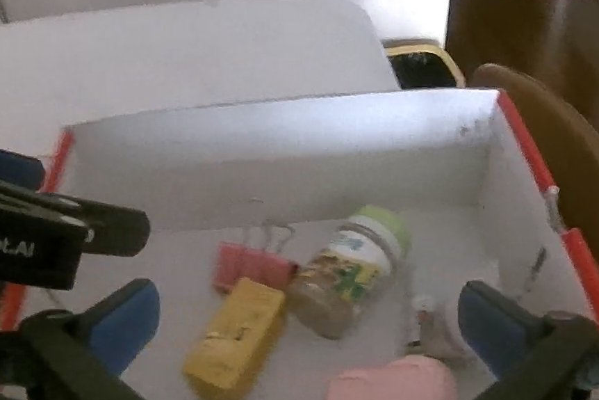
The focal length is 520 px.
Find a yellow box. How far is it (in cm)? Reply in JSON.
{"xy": [235, 342], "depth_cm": 27.7}
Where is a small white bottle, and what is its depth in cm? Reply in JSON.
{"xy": [422, 306], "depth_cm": 30.6}
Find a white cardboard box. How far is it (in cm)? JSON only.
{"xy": [281, 172], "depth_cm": 34.7}
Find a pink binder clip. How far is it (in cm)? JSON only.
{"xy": [249, 266], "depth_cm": 33.0}
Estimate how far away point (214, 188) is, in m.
0.351
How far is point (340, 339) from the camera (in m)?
0.311
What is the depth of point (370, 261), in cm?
30.2
